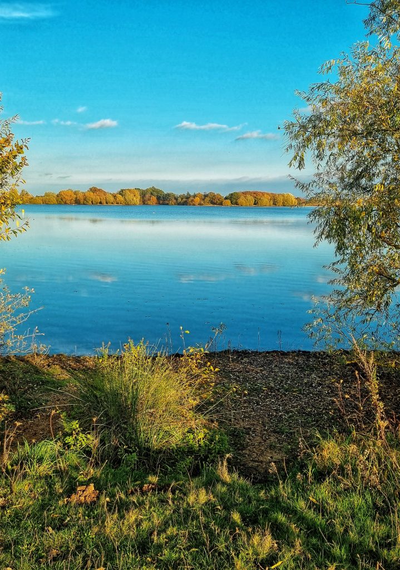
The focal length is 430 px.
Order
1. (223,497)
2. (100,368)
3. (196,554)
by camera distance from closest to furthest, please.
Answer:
(196,554)
(223,497)
(100,368)

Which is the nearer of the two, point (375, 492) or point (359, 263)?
point (375, 492)

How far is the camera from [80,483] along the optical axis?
424 cm

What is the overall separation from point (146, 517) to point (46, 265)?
818 inches

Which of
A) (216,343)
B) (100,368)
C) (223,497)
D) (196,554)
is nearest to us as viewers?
(196,554)

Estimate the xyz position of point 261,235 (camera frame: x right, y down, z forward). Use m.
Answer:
(5.90, -4.80, 41.47)

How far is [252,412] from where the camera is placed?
20.1 ft

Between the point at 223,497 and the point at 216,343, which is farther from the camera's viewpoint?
the point at 216,343

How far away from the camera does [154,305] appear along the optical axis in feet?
48.6

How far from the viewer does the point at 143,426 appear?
4.95 m

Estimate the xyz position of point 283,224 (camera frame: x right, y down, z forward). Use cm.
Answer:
(1193, -871, 6150)

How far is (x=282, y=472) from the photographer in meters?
4.61

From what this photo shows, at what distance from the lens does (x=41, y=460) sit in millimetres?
4523

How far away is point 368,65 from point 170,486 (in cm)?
728

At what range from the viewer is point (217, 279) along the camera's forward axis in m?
19.7

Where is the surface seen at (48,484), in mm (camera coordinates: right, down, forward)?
(-1480, 1951, 4207)

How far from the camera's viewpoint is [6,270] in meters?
20.7

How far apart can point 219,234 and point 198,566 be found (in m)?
40.1

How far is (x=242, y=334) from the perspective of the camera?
39.6 feet

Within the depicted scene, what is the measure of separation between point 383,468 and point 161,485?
2255 millimetres

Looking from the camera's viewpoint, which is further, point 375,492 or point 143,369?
point 143,369

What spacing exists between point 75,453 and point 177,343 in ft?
22.0

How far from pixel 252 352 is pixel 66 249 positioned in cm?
2269
